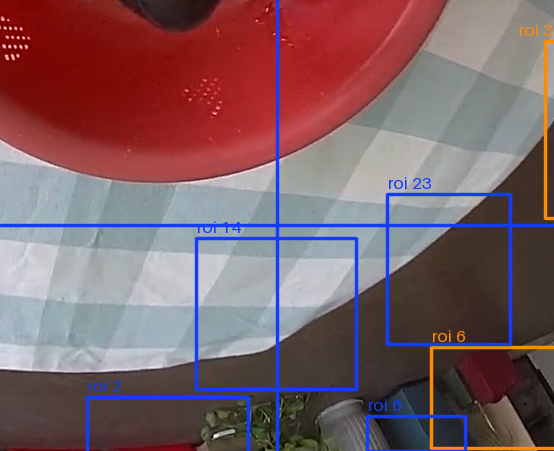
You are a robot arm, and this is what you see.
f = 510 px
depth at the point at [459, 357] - 250.3 centimeters
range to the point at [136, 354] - 37.1 centimeters
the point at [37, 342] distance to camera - 32.0 centimeters
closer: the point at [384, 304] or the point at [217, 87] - the point at [217, 87]
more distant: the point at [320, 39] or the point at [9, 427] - the point at [9, 427]
